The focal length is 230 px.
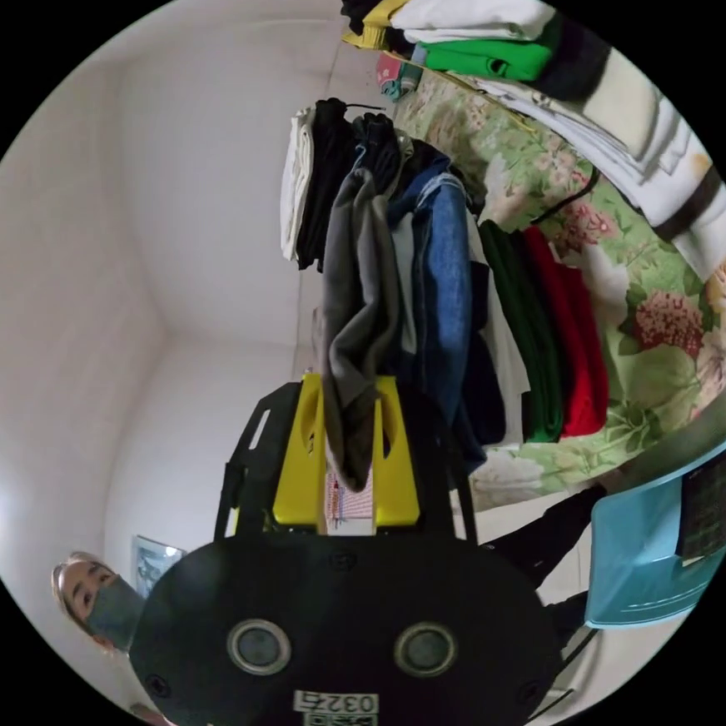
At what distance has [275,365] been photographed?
95.87 inches

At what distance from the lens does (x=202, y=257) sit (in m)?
1.595

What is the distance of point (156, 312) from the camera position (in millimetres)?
1995

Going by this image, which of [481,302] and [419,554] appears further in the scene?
[481,302]

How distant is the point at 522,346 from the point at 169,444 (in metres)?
2.612

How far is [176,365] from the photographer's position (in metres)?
2.171

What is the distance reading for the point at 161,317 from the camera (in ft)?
6.843

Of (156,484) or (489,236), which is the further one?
(156,484)

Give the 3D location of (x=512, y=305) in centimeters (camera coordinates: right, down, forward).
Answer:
(12.9, -5.1, 17.8)

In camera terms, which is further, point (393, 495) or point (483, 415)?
point (483, 415)

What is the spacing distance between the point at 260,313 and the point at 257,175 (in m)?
1.310

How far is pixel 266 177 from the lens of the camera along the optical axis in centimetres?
116.5

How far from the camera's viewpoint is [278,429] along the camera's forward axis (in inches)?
3.22

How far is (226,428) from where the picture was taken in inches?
76.18

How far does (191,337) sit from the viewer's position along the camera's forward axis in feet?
7.918

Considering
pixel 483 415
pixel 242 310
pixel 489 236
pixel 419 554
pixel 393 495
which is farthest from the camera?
pixel 242 310

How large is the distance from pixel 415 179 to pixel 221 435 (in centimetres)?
230.9

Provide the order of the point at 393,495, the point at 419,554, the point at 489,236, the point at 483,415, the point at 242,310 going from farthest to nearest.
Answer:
the point at 242,310 → the point at 489,236 → the point at 483,415 → the point at 393,495 → the point at 419,554

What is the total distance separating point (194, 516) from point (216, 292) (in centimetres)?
204.0

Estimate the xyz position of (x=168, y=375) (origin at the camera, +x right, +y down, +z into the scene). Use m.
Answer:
(-2.163, 0.107, 2.080)

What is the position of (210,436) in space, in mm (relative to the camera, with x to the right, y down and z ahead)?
(-1426, 675, 1848)

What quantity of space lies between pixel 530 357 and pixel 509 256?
10.6 cm

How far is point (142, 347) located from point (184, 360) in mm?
514
